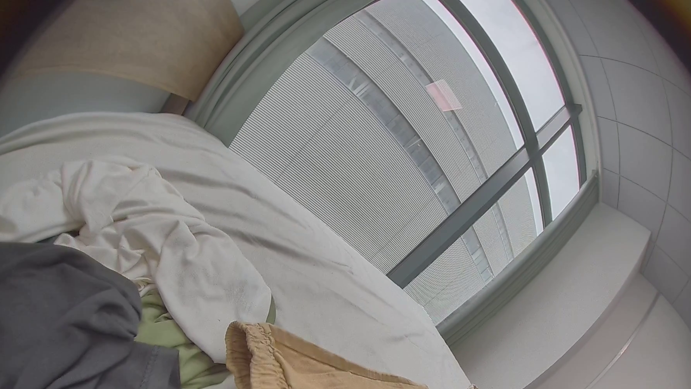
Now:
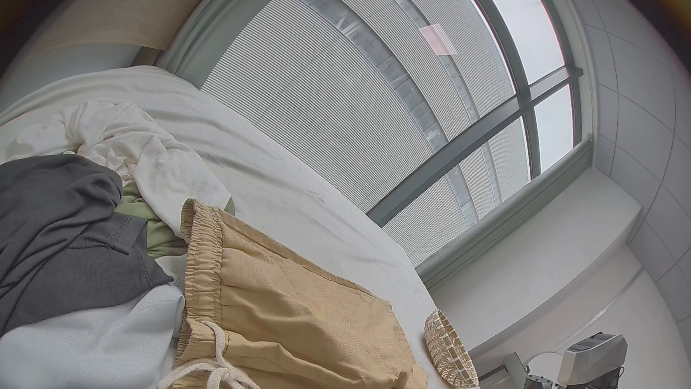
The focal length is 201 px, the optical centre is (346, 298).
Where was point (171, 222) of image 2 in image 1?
[208, 348]
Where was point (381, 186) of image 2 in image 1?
[401, 247]
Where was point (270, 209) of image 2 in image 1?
[309, 298]
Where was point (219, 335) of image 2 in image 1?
out of view
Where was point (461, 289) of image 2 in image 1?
[483, 344]
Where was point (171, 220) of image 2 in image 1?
[208, 345]
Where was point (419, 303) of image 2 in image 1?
[448, 371]
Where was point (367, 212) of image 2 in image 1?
[388, 273]
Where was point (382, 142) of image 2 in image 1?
[402, 206]
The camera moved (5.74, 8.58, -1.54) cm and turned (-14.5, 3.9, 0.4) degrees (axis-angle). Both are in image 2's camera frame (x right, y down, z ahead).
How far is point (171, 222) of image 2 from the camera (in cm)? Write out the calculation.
Match in image 1: (208, 348)
Lens distortion: too large to triangulate
Depth by eye ≈ 16.2 cm
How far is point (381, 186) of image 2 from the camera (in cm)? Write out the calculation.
Match in image 1: (401, 247)
Lens distortion: too large to triangulate
Depth by eye ≈ 129.3 cm
